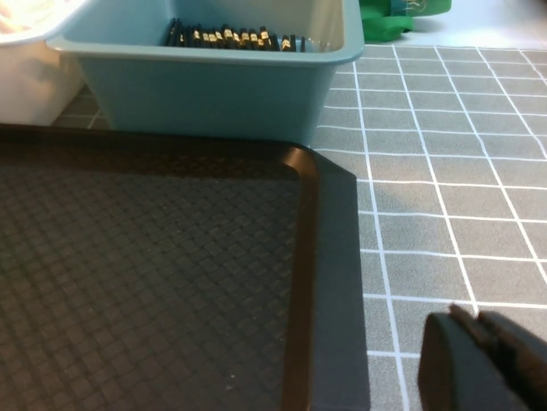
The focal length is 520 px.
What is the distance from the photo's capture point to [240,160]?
40.0cm

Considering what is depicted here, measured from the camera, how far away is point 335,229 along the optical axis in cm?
30.3

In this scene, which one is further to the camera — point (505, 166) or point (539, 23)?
point (539, 23)

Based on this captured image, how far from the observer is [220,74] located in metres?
0.362

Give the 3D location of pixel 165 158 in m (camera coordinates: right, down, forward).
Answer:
(-0.084, -0.037, 0.403)

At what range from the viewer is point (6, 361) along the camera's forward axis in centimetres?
25.8

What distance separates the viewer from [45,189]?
371 millimetres

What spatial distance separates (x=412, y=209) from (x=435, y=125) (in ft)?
0.412

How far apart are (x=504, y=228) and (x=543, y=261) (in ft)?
0.113

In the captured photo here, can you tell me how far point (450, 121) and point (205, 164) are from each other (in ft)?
0.729

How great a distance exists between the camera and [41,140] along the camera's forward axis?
1.360ft

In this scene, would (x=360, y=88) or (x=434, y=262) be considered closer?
(x=434, y=262)

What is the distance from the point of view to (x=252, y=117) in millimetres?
393

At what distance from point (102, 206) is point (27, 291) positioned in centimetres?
8.2

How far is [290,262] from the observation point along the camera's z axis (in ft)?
1.033

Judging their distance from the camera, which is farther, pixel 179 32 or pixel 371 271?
pixel 179 32

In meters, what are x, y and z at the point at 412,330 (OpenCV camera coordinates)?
(0.075, 0.067, 0.278)

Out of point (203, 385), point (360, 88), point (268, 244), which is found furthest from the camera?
point (360, 88)

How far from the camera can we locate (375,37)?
1.983 ft

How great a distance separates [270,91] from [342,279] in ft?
0.527

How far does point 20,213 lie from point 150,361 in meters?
0.159

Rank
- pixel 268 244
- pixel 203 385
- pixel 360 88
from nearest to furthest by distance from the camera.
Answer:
pixel 203 385 < pixel 268 244 < pixel 360 88

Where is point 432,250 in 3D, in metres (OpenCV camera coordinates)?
(0.101, 0.028, 0.327)
